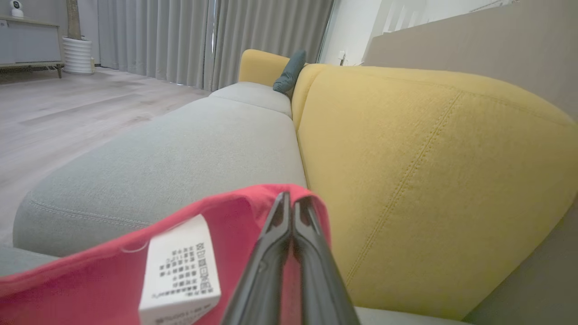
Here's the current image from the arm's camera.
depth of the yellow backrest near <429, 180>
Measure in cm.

~28.9 cm.

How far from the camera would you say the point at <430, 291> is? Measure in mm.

~372 mm.

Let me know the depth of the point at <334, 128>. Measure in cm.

~60.3 cm.

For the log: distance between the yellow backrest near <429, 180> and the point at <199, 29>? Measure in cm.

~363.0 cm.

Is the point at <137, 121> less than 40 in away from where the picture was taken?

No.

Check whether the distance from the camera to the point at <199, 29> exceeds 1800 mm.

Yes.

